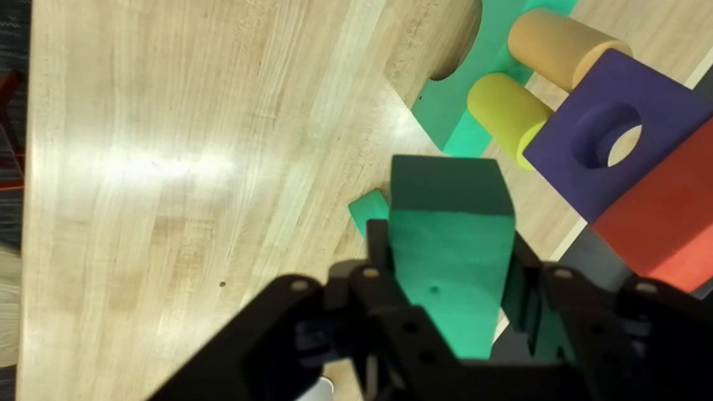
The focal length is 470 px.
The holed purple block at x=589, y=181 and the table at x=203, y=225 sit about 341 mm from each other.
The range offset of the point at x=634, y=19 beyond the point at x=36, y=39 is 106 mm.
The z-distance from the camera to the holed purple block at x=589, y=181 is 244 mm.
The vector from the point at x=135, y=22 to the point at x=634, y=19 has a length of 432 mm.
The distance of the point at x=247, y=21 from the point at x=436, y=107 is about 165 mm.
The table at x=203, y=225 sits 451 mm from the camera.
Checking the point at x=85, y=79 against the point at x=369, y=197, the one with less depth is the point at x=85, y=79.
